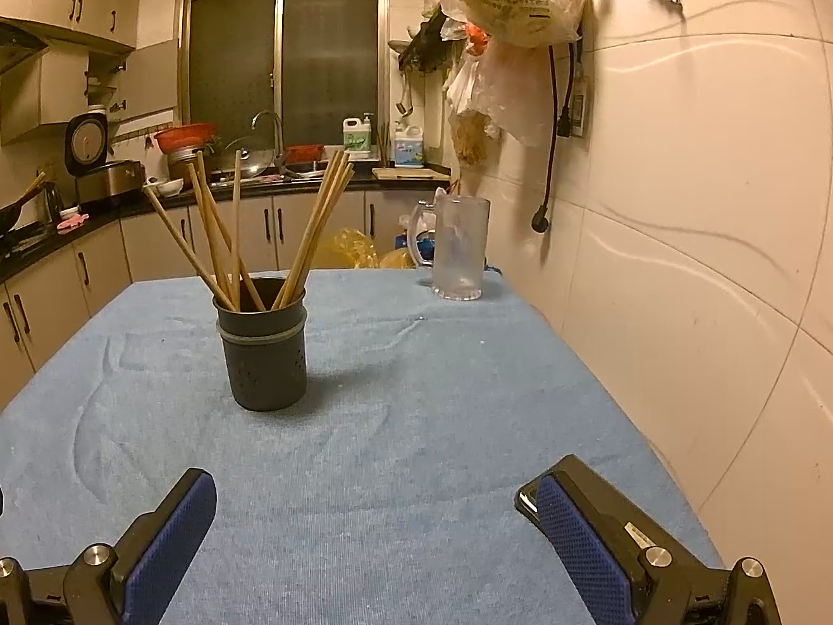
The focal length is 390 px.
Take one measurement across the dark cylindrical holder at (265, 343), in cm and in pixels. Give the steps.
Actual span ≈ 6.9 cm
Edges: (224, 351), (304, 350)
Apparent span = √((304 − 224)² + (351 − 350)²) = 80 px
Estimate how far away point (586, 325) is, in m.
0.61
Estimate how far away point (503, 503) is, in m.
0.26
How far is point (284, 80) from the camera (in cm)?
162.1
